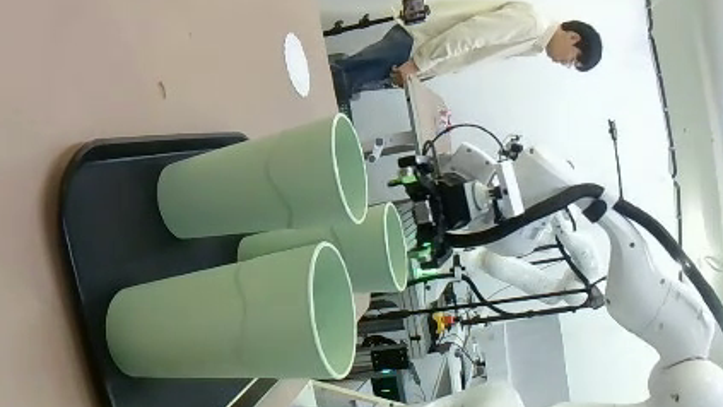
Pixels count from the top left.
Let me know the length of the cup at [299, 178]. Give it in centimetres.
Probably 16.6 cm.

width of the cup at [299, 178]? Give it in centimetres.
Around 6.7 cm across.

Depth reading at the cup at [299, 178]? Give it in centimetres.
Its depth is about 42.2 cm.

